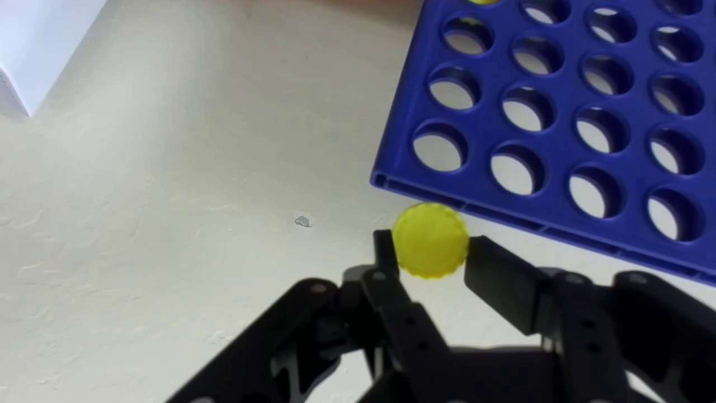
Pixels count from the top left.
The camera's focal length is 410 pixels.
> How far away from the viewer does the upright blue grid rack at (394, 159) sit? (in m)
about 0.173 m
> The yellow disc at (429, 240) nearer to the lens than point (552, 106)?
yes
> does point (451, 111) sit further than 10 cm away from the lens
yes
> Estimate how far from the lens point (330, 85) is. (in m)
about 0.400 m
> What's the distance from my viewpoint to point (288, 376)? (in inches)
about 3.7 in
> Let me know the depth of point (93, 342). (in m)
about 0.302 m
